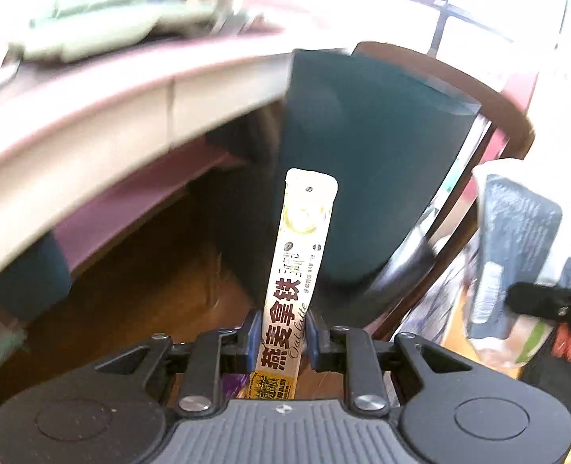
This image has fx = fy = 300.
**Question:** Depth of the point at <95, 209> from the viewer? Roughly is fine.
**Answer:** approx. 0.73 m

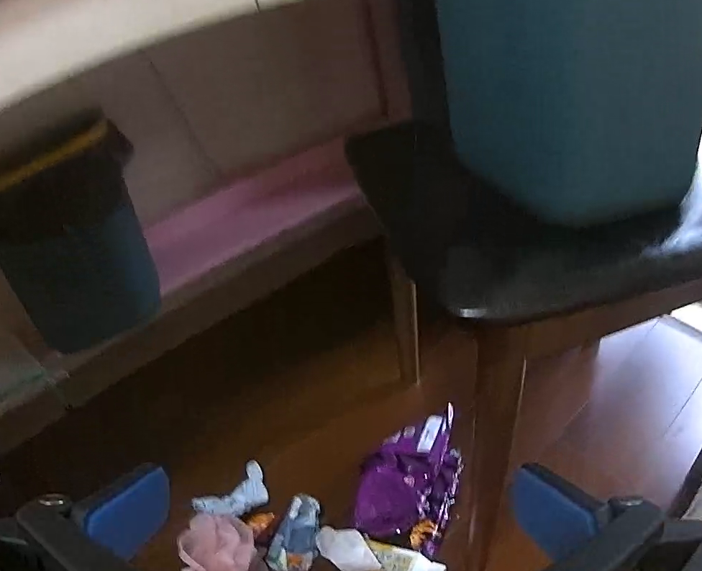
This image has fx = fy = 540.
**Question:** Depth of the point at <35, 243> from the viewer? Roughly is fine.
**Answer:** approx. 0.59 m

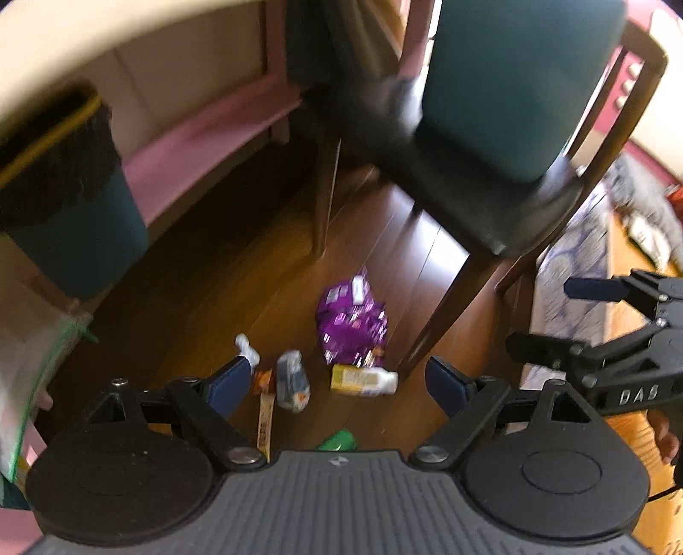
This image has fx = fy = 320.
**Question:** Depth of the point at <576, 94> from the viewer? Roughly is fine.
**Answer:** approx. 0.23 m

